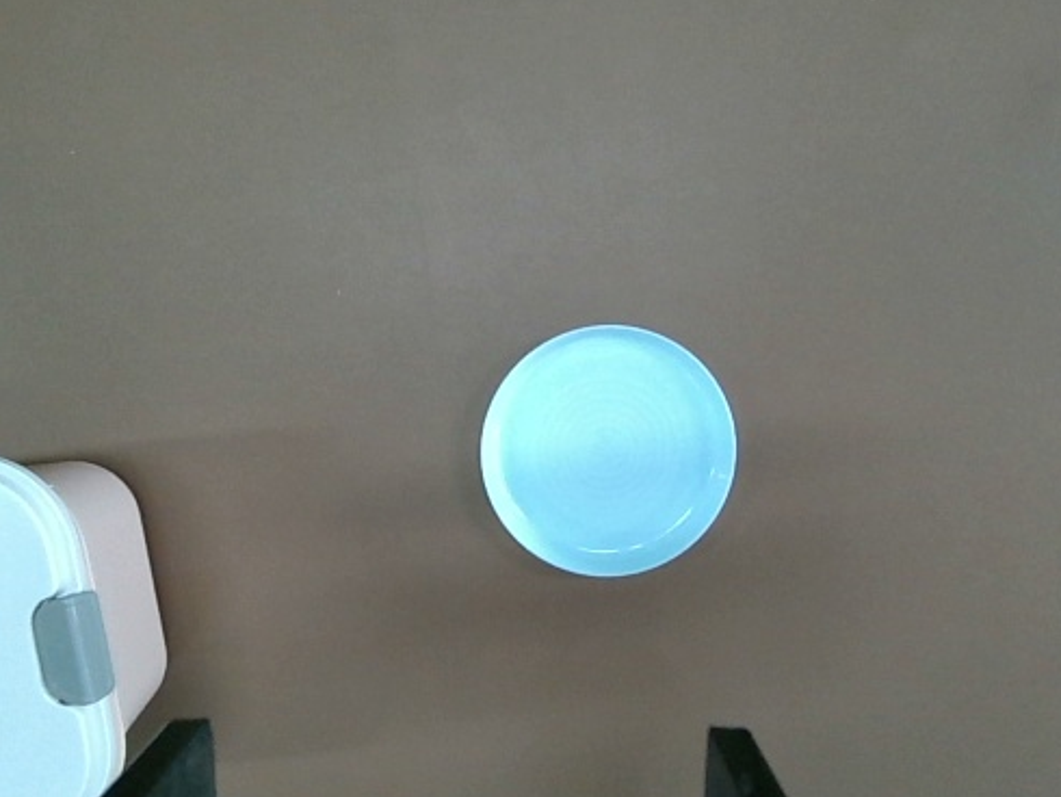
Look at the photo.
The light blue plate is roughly 183 mm across.
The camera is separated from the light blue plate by 614 mm.
